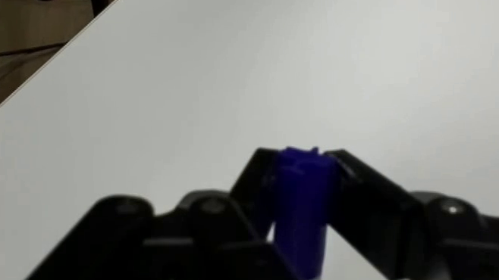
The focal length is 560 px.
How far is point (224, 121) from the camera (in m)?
0.346
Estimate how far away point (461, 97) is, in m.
0.362
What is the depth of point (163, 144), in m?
0.335
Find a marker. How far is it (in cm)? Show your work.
Position in the image: (305, 169)
Endpoints: (274, 215), (326, 224)
Size in the image = sqrt((326 - 274)^2 + (224 - 215)^2) = 53 px
Actual size ≈ 1.5 cm
Depth = focal length * actual size / size in the image = 560 * 1.5 / 53 = 15.8 cm
